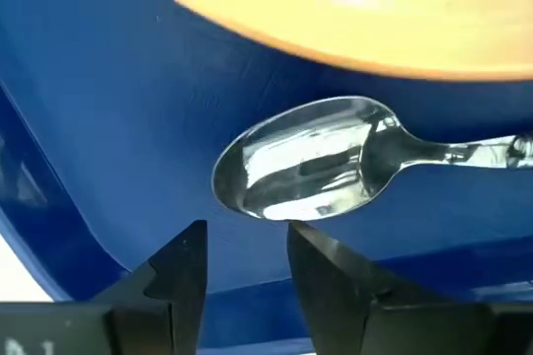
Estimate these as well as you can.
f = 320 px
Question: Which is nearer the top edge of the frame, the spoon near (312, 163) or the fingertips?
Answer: the spoon near (312, 163)

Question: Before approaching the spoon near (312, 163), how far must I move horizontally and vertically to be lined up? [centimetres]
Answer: 2.2 cm to the right / 2.1 cm up

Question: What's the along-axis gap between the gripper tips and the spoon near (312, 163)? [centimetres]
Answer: 1.6 cm

